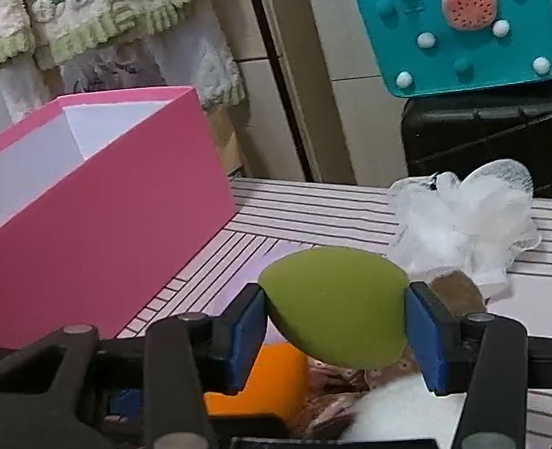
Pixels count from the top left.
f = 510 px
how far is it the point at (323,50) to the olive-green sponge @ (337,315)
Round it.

0.99 metres

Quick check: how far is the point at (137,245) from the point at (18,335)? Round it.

0.10 metres

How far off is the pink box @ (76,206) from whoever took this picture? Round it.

0.30 metres

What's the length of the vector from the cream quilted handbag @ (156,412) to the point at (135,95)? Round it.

No cream quilted handbag in view, so I can't say.

